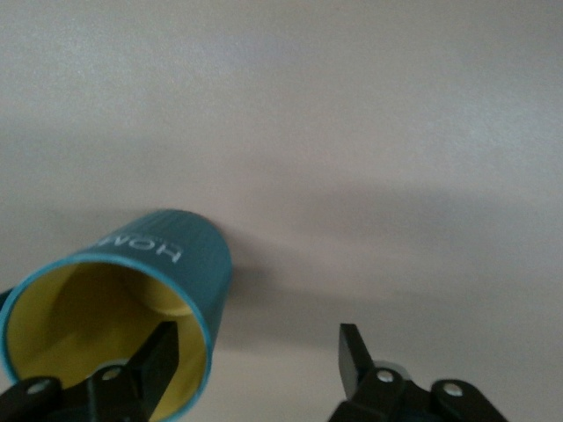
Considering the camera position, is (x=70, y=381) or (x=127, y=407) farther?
(x=70, y=381)

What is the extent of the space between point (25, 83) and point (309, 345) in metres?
0.240

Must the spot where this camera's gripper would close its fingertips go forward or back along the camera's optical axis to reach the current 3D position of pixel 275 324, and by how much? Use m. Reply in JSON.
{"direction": "forward", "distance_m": 0.068}

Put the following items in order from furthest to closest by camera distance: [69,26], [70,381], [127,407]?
[69,26] → [70,381] → [127,407]

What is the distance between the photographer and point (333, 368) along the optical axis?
24.0cm

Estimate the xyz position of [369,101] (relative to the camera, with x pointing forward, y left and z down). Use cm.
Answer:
(20.1, -5.1, -6.6)

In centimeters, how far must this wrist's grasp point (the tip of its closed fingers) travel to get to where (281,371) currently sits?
9.3

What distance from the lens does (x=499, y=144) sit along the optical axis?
208 mm

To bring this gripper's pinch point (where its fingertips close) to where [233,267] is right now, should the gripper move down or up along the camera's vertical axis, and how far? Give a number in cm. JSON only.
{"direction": "up", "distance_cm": 2.4}

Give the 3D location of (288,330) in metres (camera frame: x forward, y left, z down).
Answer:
(0.233, -0.003, 0.081)

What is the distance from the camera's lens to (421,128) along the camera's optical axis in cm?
20.5

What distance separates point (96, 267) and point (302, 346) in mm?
141

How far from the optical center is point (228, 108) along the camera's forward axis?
201 millimetres

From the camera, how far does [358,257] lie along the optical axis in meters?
0.222

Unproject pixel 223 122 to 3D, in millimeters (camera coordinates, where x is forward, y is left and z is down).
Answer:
(203, 36, -53)

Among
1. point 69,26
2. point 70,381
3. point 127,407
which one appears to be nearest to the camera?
point 127,407

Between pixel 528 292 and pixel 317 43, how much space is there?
215mm

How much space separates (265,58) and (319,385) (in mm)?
221

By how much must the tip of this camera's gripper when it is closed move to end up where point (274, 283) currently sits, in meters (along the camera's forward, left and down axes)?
(0.062, -0.005, -0.013)

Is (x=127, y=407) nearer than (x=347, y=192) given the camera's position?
Yes

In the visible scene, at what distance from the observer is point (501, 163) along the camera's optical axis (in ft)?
0.692

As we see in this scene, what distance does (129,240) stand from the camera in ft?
0.485

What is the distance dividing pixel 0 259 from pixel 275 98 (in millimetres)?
204

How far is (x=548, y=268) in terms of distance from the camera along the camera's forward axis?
0.743 feet

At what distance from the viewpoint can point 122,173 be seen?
0.682ft

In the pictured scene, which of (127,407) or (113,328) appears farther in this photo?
(113,328)

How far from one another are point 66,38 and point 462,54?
227 millimetres
